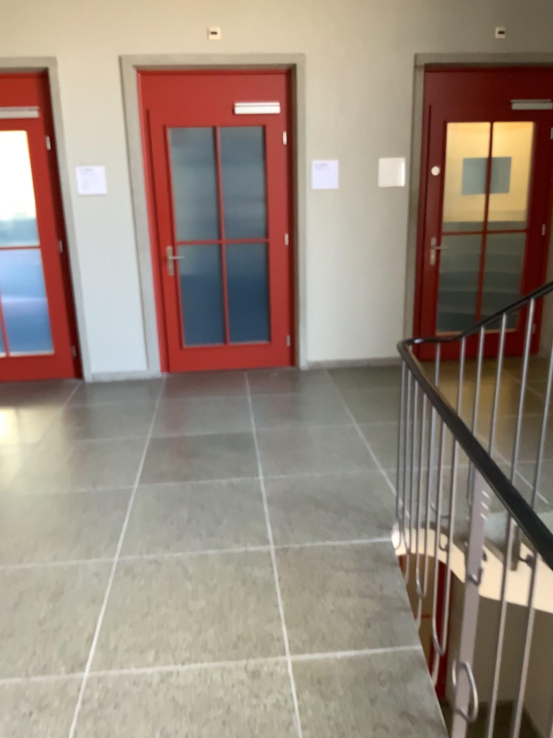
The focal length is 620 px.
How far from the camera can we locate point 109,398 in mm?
4770

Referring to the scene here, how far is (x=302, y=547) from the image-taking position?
278 centimetres

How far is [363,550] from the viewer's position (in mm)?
2756

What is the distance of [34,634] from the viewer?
2.29m

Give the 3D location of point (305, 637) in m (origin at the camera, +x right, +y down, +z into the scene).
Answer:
(0.11, 0.99, 2.24)

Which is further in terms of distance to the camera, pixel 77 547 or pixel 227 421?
pixel 227 421

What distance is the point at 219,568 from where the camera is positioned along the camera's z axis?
8.69 ft

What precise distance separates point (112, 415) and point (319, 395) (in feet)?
5.00

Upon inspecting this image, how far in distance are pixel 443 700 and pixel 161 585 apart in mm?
1169

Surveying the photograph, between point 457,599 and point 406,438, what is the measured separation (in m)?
0.71

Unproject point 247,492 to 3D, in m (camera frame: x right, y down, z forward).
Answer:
(-0.15, 0.69, 3.28)

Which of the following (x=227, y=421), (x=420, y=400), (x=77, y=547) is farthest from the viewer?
(x=227, y=421)

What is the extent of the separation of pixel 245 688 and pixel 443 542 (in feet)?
2.63

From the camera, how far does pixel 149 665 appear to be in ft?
6.99

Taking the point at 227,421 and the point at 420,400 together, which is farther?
the point at 227,421

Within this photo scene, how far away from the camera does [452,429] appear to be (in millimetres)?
1788

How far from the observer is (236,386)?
196 inches

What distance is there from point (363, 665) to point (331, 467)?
4.99 ft

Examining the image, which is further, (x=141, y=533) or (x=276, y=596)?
(x=141, y=533)

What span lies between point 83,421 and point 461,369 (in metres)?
2.54

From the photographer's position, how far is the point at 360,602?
2.42 meters

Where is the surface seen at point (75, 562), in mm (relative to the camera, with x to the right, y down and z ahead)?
(-868, 871, 2703)

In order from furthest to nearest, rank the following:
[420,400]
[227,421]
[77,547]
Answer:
1. [227,421]
2. [77,547]
3. [420,400]
